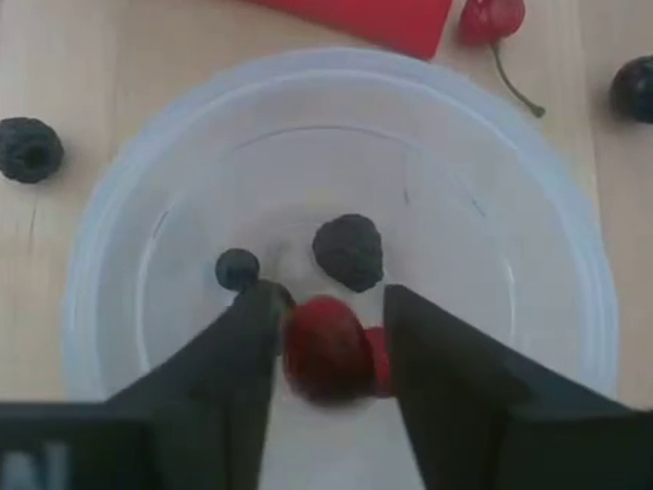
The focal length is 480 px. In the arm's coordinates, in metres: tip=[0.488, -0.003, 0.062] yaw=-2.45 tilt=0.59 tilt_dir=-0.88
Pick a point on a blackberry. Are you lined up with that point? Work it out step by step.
Blackberry: pixel (27, 149)
Where the gripper would land: (328, 325)
Gap right in the image ≈ -0.100 m
Gap up in the image ≈ 0.063 m
Image right, in the arm's axes = (cos(yaw), sin(yaw)) = (cos(-2.45), sin(-2.45)) = (-0.770, -0.638)
Image up, in the arm's axes = (-sin(yaw), cos(yaw)) = (0.638, -0.770)
Move = gap right × image right + gap up × image up = -0.100 × (-0.770, -0.638) + 0.063 × (0.638, -0.770) = (0.117, 0.015) m
New position = tip + move = (0.488, -0.003) + (0.117, 0.015) = (0.605, 0.012) m
Distance to move = √(0.117² + 0.015²) = 0.118 m
Lined up (within 0.02 m)? 0.118 ≥ 0.02, so no
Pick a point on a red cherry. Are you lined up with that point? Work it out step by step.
Red cherry: pixel (325, 349)
Where the gripper would land: (328, 325)
Gap right in the image ≈ -0.001 m
Gap up in the image ≈ -0.006 m
Image right, in the arm's axes = (cos(yaw), sin(yaw)) = (cos(-2.45), sin(-2.45)) = (-0.770, -0.638)
Image up, in the arm's axes = (-sin(yaw), cos(yaw)) = (0.638, -0.770)
Move = gap right × image right + gap up × image up = -0.001 × (-0.770, -0.638) + (-0.006) × (0.638, -0.770) = (-0.003, 0.005) m
New position = tip + move = (0.488, -0.003) + (-0.003, 0.005) = (0.485, 0.002) m
Distance to move = √((-0.003)² + 0.005²) = 0.006 m
Lined up (within 0.02 m)? 0.006 < 0.02, so yes
